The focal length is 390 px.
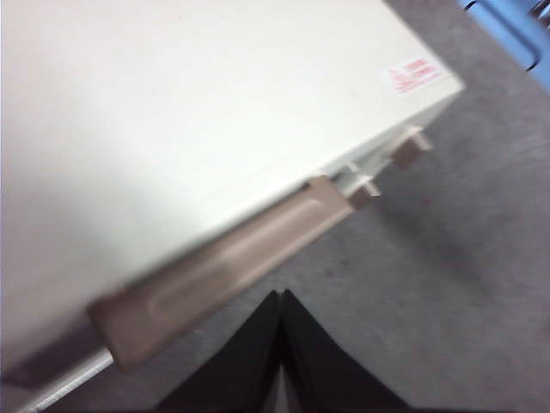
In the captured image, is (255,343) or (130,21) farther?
(130,21)

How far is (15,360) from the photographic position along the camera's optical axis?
147 mm

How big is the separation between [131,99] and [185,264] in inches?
3.21

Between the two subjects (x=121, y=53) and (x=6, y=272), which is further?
(x=121, y=53)

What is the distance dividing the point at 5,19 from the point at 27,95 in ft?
0.153

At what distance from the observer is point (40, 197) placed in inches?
5.91

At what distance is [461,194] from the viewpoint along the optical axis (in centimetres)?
53.5

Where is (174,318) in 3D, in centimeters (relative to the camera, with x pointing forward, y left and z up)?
(15.9, 4.4, -4.5)

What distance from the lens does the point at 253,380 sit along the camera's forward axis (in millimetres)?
80

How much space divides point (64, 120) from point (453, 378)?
1.362 feet

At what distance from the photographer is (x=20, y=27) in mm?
181

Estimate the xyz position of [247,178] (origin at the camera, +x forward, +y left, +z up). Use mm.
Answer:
(184, 16, 14)

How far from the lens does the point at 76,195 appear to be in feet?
0.508

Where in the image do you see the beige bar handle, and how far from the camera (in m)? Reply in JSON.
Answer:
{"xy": [231, 267], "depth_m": 0.176}

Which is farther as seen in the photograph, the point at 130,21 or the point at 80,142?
the point at 130,21

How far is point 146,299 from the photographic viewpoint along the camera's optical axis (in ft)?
0.522

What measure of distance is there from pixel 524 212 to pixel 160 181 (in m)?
0.560

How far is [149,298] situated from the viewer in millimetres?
160
